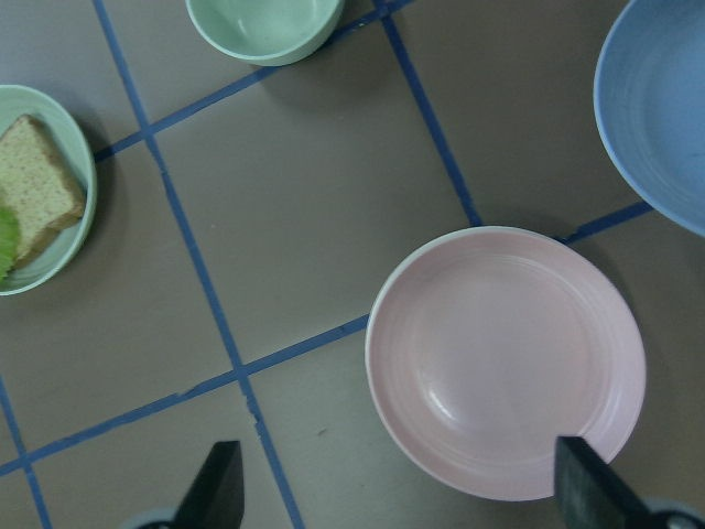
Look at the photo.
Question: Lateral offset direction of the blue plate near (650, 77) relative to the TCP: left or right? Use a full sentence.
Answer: Relative to my fingers, the blue plate near (650, 77) is on my right.

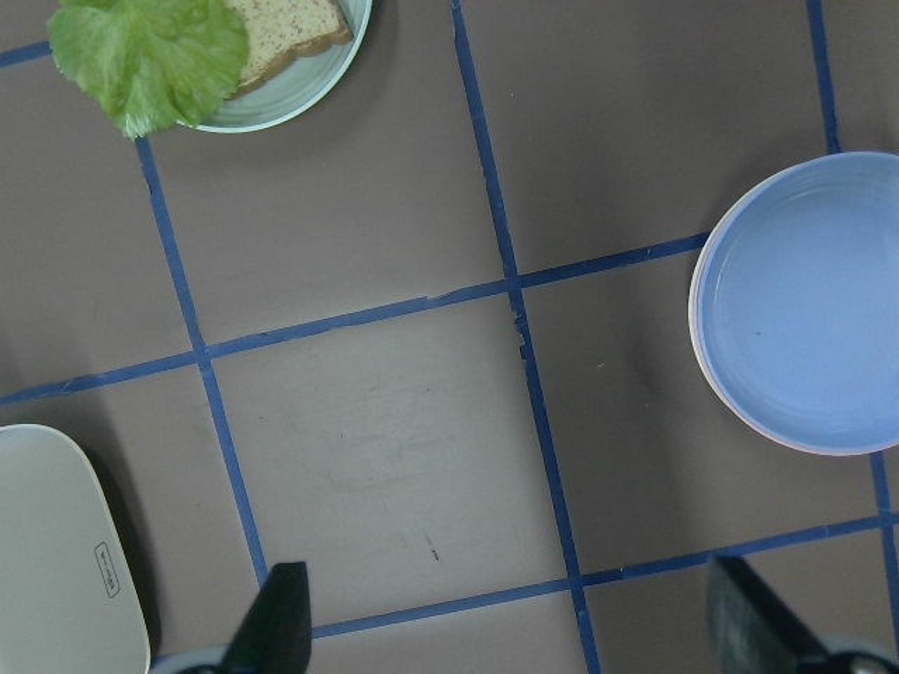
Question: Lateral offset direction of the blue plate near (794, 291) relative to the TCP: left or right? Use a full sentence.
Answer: Relative to my fingers, the blue plate near (794, 291) is on my right.

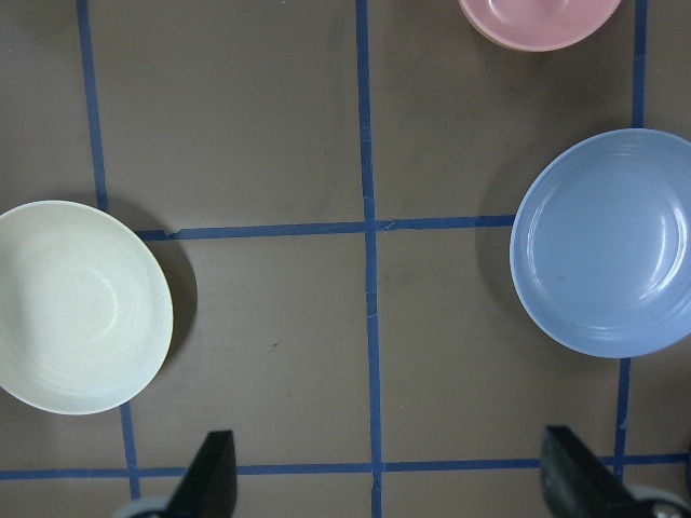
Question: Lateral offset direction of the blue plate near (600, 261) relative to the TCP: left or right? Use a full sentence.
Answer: Relative to my fingers, the blue plate near (600, 261) is on my right.

